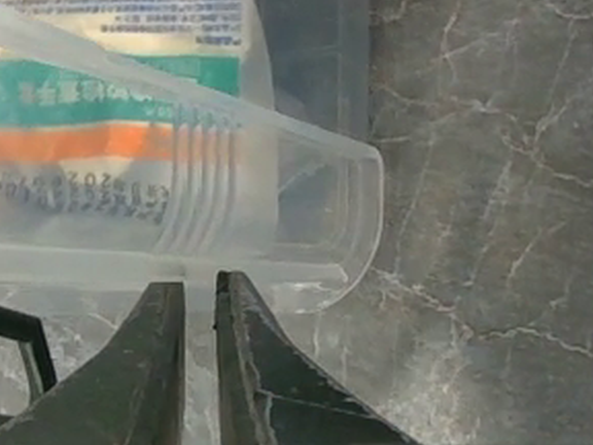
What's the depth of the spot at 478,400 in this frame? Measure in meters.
Its depth is about 0.180 meters.
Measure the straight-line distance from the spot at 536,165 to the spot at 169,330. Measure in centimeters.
Approximately 9.2 centimeters.
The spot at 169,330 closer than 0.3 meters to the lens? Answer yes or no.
yes
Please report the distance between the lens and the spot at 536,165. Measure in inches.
The depth is 7.0 inches.
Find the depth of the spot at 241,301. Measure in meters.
The spot at 241,301 sits about 0.126 meters away.
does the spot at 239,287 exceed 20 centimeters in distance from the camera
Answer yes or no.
no
